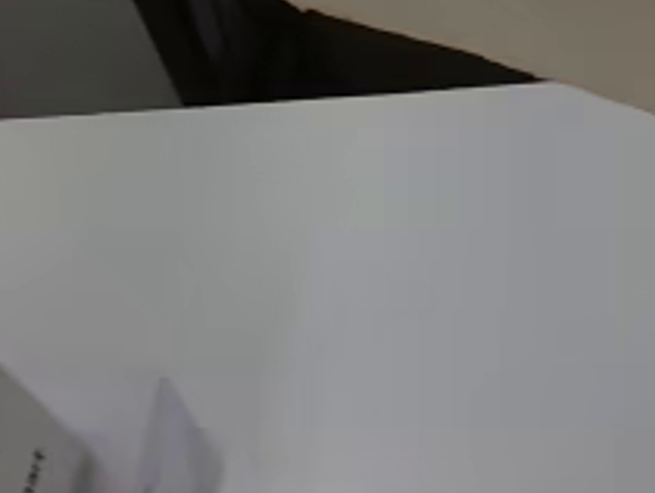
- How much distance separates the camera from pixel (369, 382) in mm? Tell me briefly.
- Around 469 mm.
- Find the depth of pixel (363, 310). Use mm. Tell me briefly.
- Close to 496 mm.
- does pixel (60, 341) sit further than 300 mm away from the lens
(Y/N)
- Y
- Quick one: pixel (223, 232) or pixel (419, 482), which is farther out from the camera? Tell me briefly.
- Pixel (223, 232), I'd say.
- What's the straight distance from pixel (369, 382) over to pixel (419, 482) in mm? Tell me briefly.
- 56 mm
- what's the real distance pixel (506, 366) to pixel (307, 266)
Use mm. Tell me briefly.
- It comes to 122 mm.
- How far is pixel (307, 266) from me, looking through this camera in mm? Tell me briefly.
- Pixel (307, 266) sits about 521 mm away.
